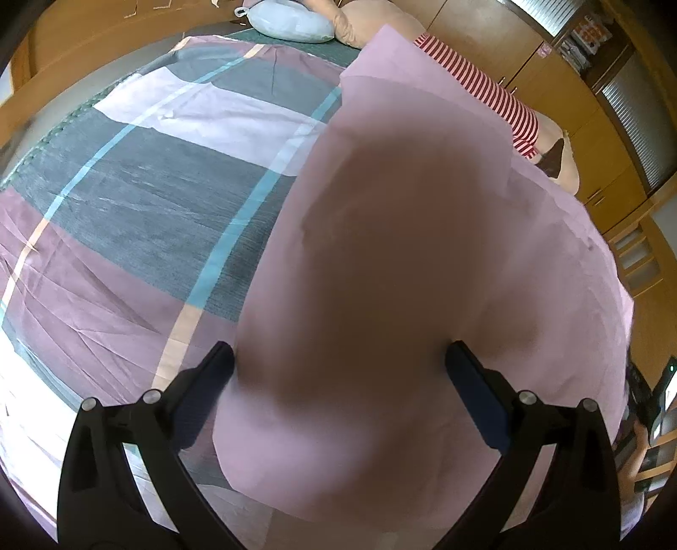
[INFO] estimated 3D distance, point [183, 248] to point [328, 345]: 5.8 in
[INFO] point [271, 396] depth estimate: 4.1 in
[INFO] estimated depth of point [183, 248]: 7.2 in
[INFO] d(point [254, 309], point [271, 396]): 1.6 in
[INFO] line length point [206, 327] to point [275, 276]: 3.5 in
